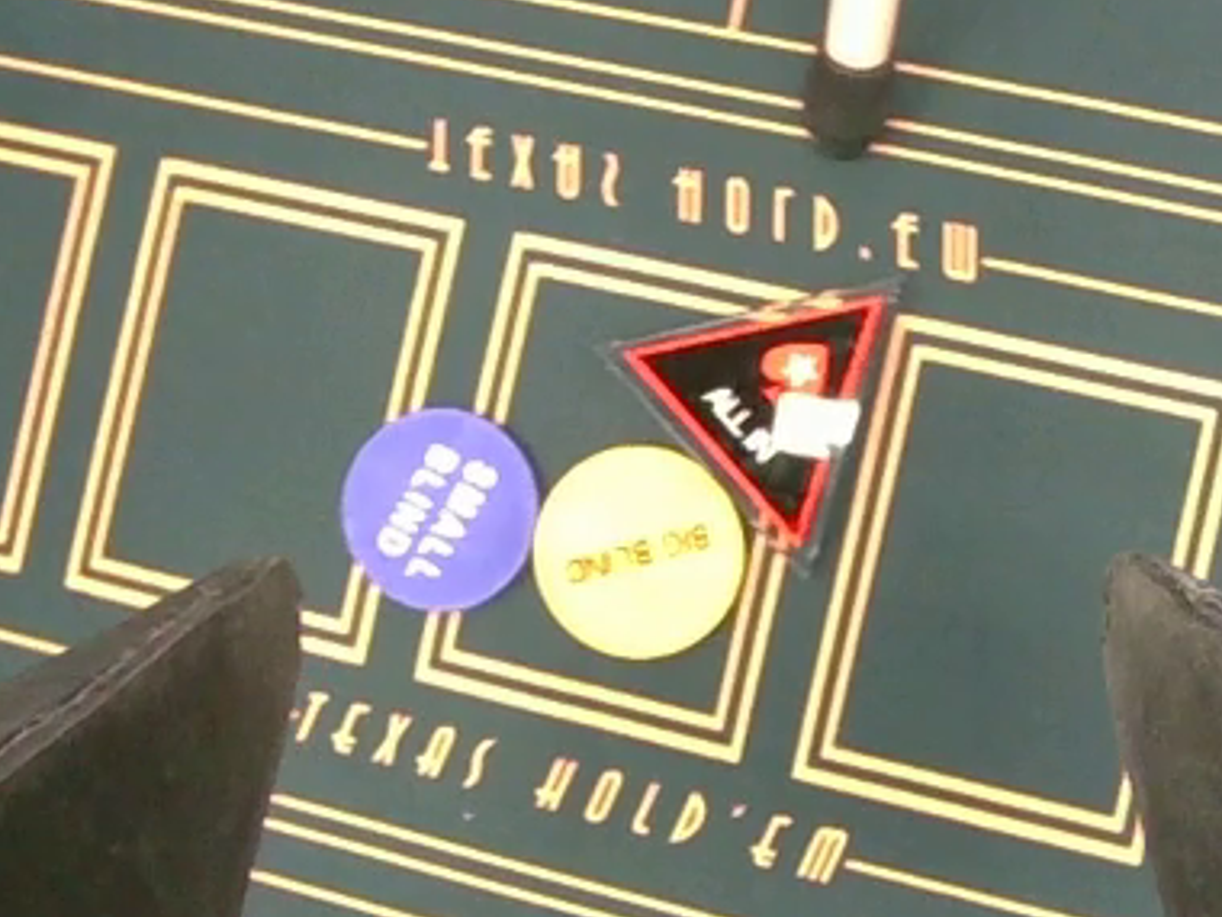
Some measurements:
The span of the blue disc near x=438, y=506 from edge to edge is 4.8 cm.
The camera's distance to the blue disc near x=438, y=506 comes out to 32.7 cm.
